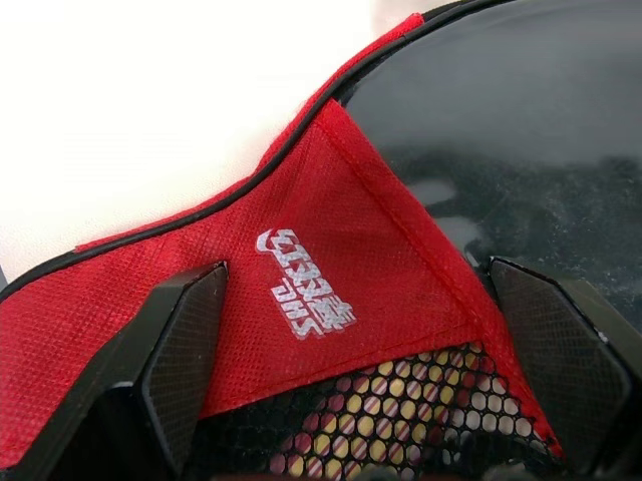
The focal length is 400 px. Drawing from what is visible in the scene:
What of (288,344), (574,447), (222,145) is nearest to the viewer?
(574,447)

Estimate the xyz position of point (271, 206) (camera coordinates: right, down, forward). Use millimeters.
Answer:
(-12, -9, 110)

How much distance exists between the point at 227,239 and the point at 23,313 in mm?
52

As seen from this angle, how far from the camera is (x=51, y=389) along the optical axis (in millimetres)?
86

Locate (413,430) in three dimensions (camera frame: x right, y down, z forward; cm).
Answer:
(2.2, 4.2, 8.8)

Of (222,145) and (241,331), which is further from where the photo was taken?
(222,145)

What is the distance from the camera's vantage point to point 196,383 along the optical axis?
77 mm

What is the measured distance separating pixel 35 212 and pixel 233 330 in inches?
2.88

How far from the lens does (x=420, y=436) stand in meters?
0.09

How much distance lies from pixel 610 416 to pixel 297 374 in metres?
0.06

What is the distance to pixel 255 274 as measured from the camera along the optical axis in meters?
0.10

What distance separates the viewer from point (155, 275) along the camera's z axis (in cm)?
10.2

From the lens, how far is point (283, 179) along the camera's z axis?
0.11 m

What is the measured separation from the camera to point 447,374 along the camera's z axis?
9.1cm

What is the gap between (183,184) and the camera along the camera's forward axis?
0.401 feet

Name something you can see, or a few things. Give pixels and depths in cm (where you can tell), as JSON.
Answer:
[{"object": "red logo panel", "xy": [327, 291], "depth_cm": 10.0}, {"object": "mesh pocket", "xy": [401, 420]}]

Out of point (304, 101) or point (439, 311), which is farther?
point (304, 101)

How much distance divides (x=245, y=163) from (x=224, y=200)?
0.046ft
